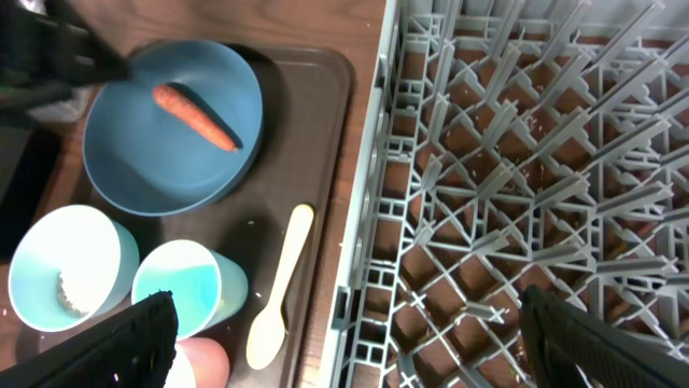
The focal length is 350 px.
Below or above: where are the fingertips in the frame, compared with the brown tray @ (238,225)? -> Below.
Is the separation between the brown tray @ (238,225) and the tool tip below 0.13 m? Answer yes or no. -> No.
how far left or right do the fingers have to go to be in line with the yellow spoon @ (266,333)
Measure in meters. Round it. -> 0.07 m left.
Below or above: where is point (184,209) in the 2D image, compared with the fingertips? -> Above.
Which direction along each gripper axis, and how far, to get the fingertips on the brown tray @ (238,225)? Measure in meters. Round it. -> 0.11 m left; 0.12 m down; 0.25 m forward.
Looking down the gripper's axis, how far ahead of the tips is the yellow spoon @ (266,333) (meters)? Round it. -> Approximately 0.17 m.
